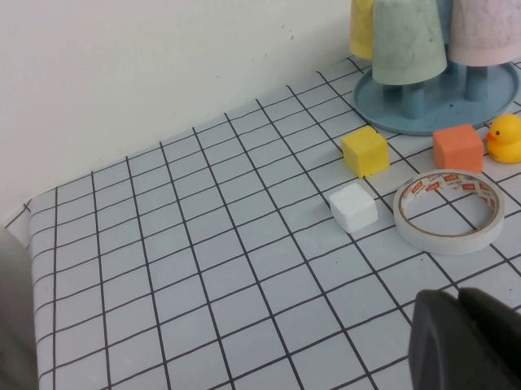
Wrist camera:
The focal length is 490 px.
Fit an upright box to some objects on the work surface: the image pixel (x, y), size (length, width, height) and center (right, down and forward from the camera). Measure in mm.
white tape roll: [434, 244], [90, 88, 18], [165, 15, 440] mm
white cube: [352, 206], [36, 32, 28], [86, 16, 462] mm

